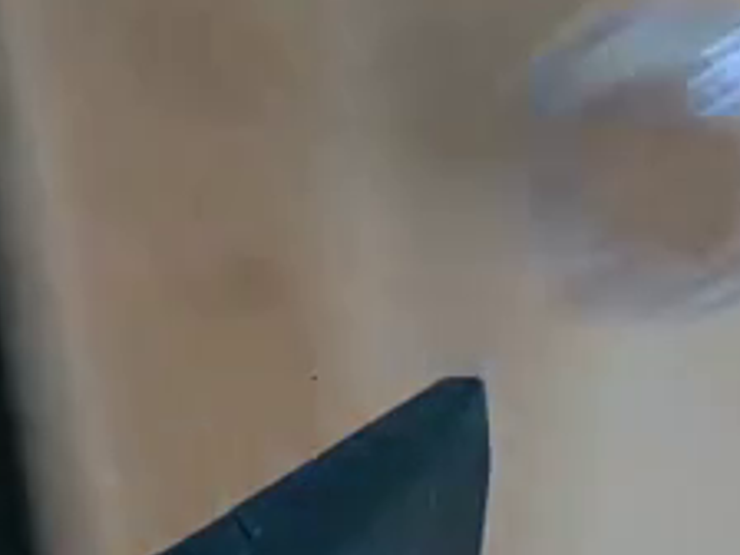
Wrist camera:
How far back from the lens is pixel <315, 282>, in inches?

7.6 inches

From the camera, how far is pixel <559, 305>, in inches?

7.4 inches

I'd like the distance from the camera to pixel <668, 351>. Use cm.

18.7 centimetres

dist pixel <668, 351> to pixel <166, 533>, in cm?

9.9 centimetres

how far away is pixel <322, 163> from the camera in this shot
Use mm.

187 millimetres

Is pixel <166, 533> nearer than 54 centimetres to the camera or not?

yes

